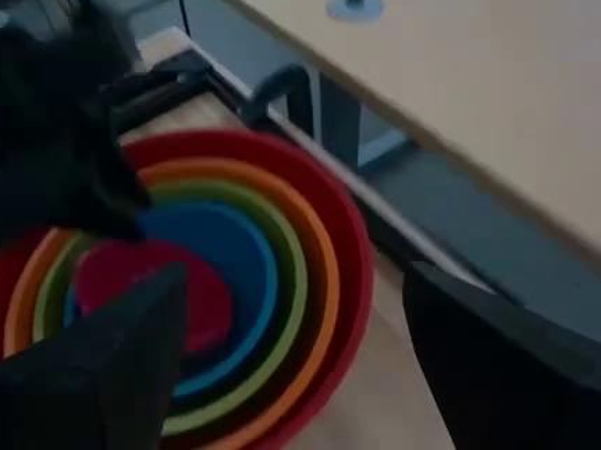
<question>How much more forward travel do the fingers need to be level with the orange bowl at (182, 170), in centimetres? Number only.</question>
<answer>25.2</answer>
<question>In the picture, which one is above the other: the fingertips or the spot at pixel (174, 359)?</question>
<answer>the fingertips</answer>
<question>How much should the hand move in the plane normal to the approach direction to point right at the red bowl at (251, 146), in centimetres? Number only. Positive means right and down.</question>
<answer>-1.0, 2.9</answer>
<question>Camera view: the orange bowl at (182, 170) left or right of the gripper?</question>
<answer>left</answer>
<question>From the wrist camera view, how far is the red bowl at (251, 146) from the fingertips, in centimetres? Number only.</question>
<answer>25.5</answer>
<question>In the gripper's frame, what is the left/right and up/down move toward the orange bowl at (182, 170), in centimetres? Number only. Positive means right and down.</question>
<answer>-6.4, 4.8</answer>
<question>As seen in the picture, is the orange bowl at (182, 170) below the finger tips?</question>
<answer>no</answer>
